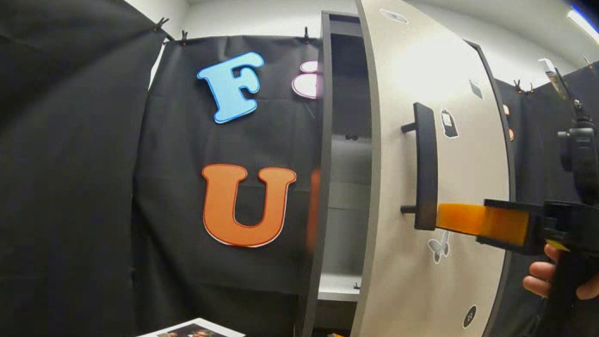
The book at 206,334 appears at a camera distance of 50.2 cm.
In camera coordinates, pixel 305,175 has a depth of 87.7 cm.
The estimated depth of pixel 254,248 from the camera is 80.3 cm.
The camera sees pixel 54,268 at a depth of 48.6 cm.
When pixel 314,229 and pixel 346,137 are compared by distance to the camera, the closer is pixel 314,229.
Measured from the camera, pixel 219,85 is 97.7 cm away.
